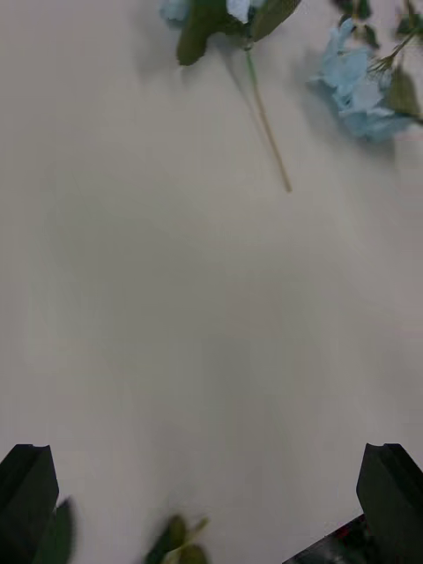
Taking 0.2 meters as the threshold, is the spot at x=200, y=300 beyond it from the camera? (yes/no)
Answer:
Yes
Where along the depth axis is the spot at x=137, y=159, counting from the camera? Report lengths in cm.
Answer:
That's 35 centimeters.
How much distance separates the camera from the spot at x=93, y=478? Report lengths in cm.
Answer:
I'd say 28 centimeters.
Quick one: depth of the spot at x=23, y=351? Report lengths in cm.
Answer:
Around 28 centimeters.
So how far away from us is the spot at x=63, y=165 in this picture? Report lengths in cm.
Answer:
The spot at x=63, y=165 sits about 32 centimeters away.
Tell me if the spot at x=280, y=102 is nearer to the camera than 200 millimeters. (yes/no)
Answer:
No
